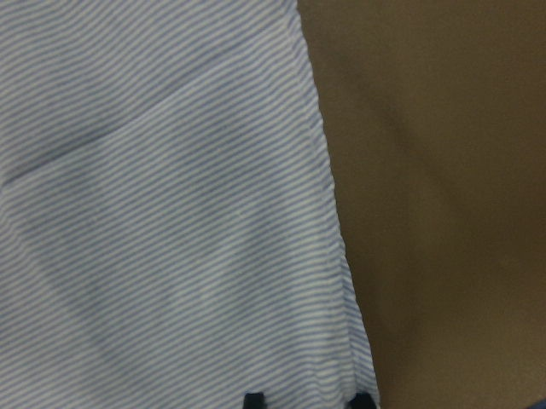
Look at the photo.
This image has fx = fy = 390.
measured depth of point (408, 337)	15.2 cm
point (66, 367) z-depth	15.1 cm
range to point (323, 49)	15.3 cm
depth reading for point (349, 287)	14.8 cm
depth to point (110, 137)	15.2 cm
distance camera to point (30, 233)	14.9 cm
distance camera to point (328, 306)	14.6 cm
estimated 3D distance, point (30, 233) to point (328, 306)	11.5 cm
